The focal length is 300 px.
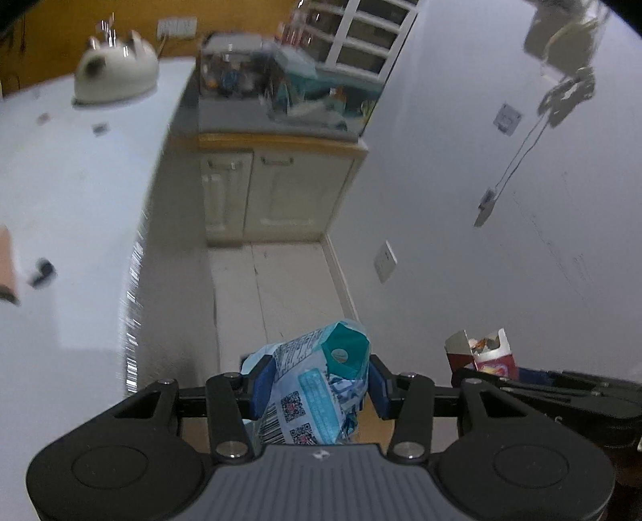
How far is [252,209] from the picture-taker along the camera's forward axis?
1.040 metres

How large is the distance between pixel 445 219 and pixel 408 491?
68.3 centimetres

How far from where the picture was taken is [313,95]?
757 mm

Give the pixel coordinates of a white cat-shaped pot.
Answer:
(116, 72)

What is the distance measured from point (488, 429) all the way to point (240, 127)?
905 millimetres

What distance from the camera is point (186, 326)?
406 mm

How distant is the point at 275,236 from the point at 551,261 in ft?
3.328

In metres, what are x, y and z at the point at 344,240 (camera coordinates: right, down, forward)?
(0.090, -0.199, 1.134)

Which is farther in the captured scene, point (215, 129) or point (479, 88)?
point (215, 129)

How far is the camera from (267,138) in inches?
31.55

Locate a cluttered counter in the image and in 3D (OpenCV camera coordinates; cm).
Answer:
[281, 96], at (-11.7, -58.5, 75.2)

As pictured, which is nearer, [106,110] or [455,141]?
[106,110]

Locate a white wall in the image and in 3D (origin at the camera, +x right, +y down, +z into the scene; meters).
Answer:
(501, 200), at (0.349, -0.178, 0.481)

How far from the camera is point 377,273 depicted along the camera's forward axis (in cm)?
93.2

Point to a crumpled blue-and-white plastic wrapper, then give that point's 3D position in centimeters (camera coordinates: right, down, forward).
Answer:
[313,392], at (-0.3, 3.9, 11.2)

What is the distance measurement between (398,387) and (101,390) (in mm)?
169

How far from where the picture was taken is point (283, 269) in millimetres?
1196

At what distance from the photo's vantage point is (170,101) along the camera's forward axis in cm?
36.1

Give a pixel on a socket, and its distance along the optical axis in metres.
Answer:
(384, 260), 0.889 metres

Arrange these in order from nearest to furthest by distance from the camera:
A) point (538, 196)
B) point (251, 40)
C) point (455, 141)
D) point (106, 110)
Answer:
point (106, 110) < point (538, 196) < point (455, 141) < point (251, 40)

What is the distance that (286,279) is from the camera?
1.168 metres

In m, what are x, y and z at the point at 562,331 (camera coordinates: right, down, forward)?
(0.405, 0.066, 0.376)
